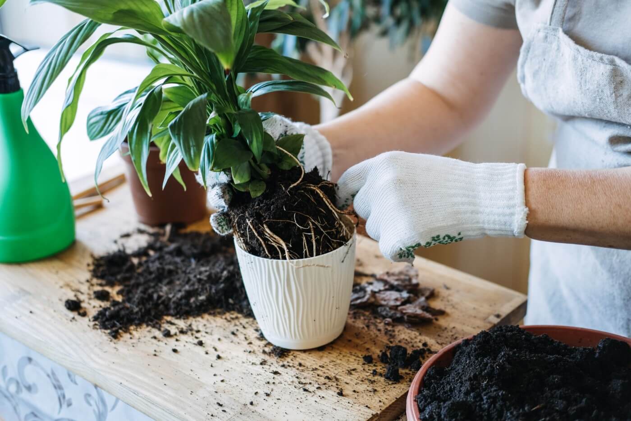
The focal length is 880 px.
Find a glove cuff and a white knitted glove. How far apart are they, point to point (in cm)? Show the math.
Glove cuff: pixel (496, 200), depth ≈ 79.9 cm
White knitted glove: pixel (432, 201), depth ≈ 81.3 cm
Difference in the image plane ≈ 5.7 cm
Depth difference = 81.3 − 79.9 = 1.4 cm
Straight-line distance = √(difference in the image plane² + depth difference²) = √(5.7² + 1.4²) = 5.9 cm
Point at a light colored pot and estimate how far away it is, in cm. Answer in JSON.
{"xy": [300, 295], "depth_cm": 85.1}
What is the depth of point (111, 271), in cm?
104.1
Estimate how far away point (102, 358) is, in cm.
87.8
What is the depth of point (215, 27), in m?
0.677
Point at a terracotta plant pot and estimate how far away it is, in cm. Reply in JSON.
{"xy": [167, 197], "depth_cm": 113.8}
